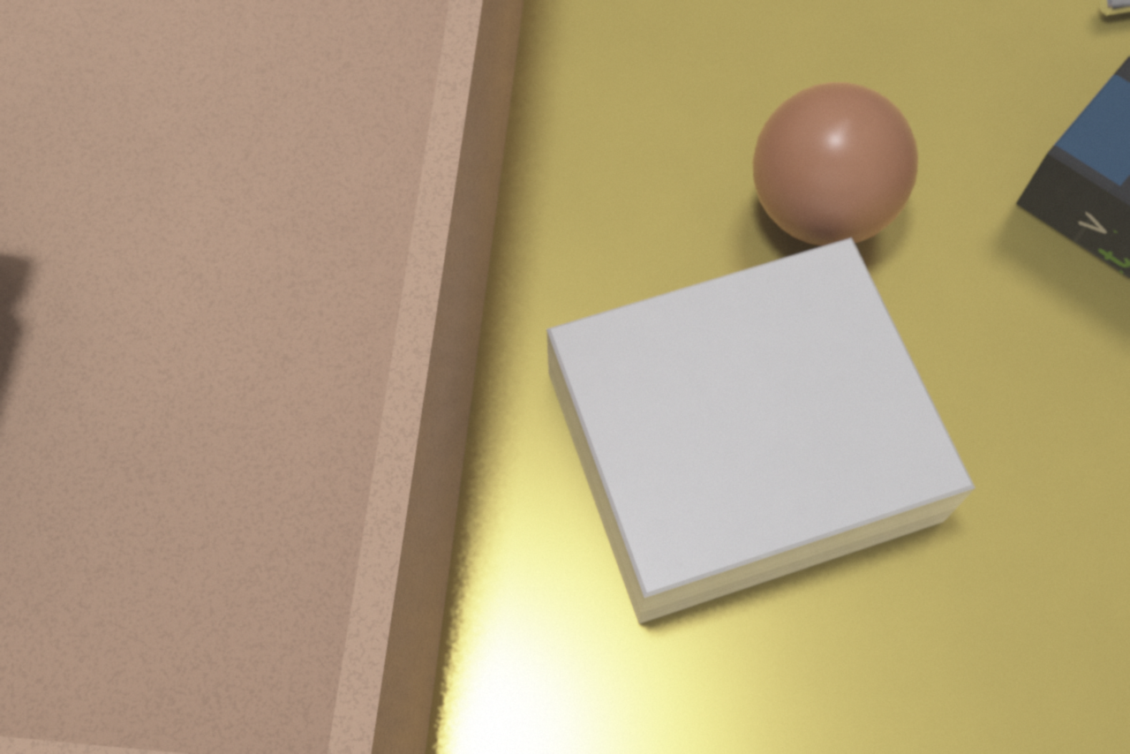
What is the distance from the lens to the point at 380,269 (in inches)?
13.08

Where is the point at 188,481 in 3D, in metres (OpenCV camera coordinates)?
(-0.095, 0.026, 0.308)

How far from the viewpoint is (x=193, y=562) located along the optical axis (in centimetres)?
29.9

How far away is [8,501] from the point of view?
306 mm

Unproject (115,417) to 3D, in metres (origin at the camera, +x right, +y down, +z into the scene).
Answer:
(-0.116, 0.010, 0.315)

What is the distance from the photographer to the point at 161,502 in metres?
0.305

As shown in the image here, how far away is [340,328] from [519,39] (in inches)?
4.28

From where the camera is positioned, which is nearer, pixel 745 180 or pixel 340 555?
pixel 340 555

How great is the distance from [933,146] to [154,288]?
0.222m

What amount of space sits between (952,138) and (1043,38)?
48mm

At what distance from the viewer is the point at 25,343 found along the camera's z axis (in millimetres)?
324

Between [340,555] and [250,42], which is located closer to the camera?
[340,555]

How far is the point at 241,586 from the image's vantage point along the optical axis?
0.974ft

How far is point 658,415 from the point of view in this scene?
288mm

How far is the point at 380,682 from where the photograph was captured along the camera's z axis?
0.710ft

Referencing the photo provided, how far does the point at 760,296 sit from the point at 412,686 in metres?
0.125

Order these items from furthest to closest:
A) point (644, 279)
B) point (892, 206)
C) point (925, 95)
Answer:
point (925, 95), point (644, 279), point (892, 206)
